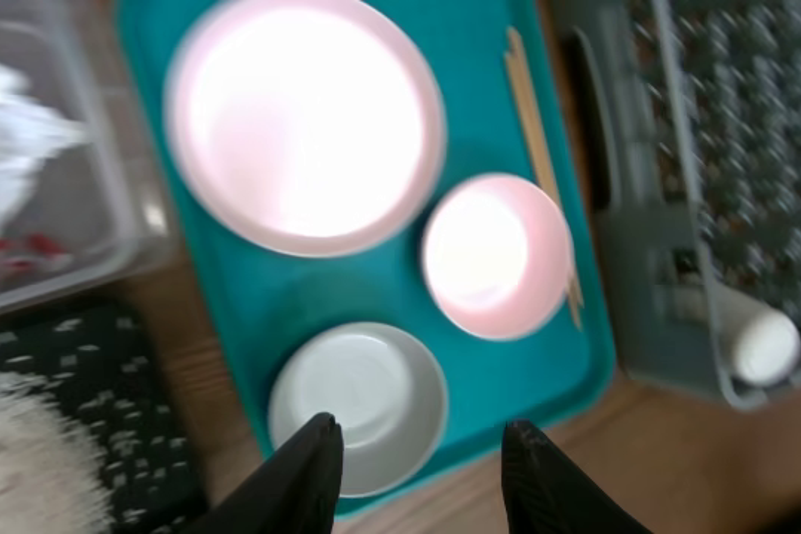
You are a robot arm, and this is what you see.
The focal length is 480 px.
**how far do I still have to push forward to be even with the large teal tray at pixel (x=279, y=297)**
23.5 cm

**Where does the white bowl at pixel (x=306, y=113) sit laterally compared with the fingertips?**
8.6 cm left

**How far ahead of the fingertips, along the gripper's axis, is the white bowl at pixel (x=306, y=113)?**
29.2 cm

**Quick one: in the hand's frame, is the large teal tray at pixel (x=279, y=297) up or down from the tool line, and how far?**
10.1 cm down

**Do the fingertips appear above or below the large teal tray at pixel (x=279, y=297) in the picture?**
below

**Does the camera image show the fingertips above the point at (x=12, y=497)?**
yes

